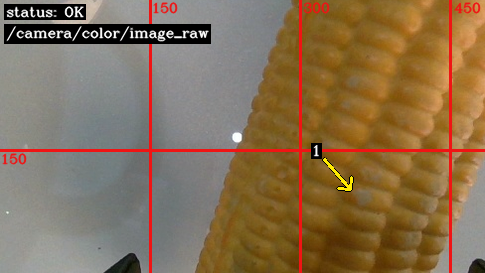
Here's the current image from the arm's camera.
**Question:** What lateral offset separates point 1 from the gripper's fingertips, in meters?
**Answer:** 0.005 m right.

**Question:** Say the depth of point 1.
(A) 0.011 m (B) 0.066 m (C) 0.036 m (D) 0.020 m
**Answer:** B

